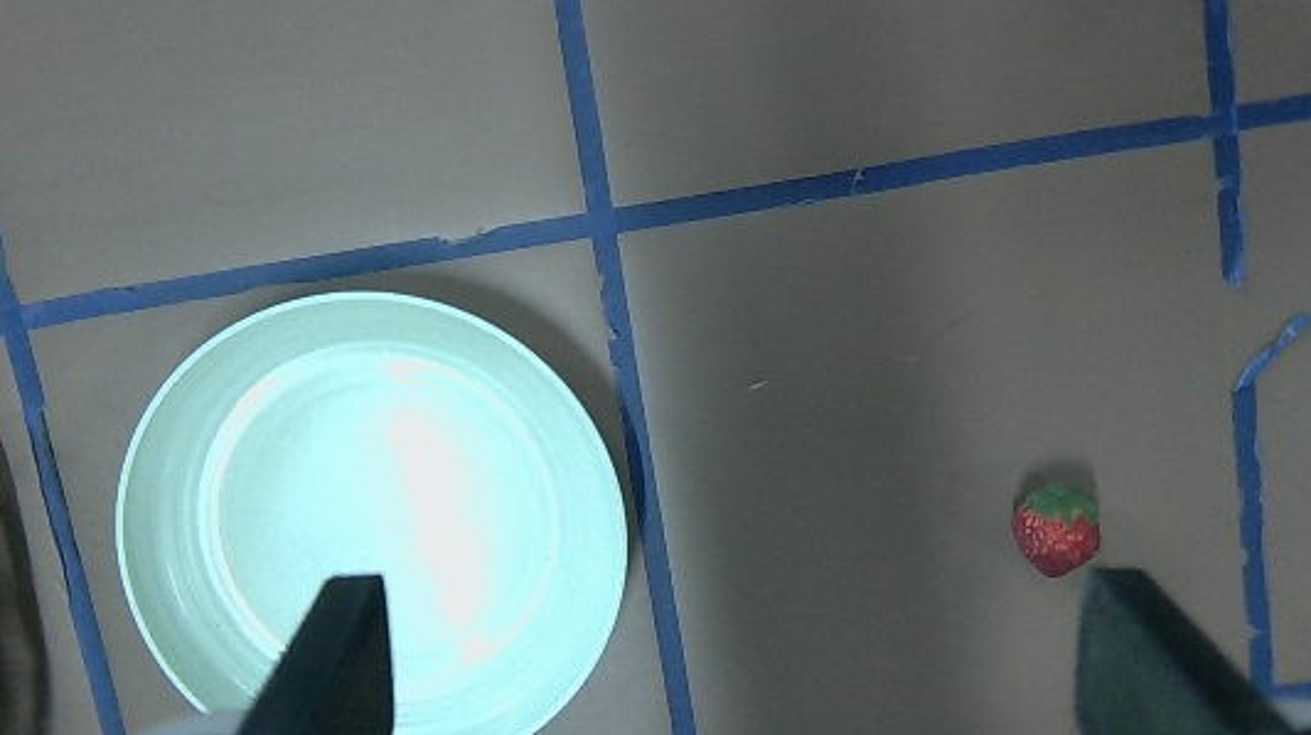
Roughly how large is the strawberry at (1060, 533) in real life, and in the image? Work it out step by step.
Actual size ≈ 3.3 cm
Opposite edges: (1038, 488), (1078, 567)
Size in pixels = √((1078 − 1038)² + (567 − 488)²) = 89 px
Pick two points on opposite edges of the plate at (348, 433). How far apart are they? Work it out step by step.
Actual size ≈ 19.7 cm
Opposite edges: (137, 433), (613, 619)
Size in pixels = √((613 − 137)² + (619 − 433)²) = 511 px
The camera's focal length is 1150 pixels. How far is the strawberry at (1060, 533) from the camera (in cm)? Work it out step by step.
Depth = focal length × actual size / size in pixels = 1150 × 3.3 / 89 = 42.6 cm
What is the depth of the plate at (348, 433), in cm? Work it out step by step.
Depth = focal length × actual size / size in pixels = 1150 × 19.7 / 511 = 44.3 cm
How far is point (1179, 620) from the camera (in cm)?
12.9
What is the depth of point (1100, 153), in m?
0.436
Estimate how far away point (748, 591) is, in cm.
47.1
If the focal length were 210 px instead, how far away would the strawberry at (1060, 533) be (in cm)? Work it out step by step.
Depth = focal length × actual size / size in pixels = 210 × 3.3 / 89 = 7.8 cm
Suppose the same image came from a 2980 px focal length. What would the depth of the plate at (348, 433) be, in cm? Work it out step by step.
Depth = focal length × actual size / size in pixels = 2980 × 19.7 / 511 = 114.9 cm
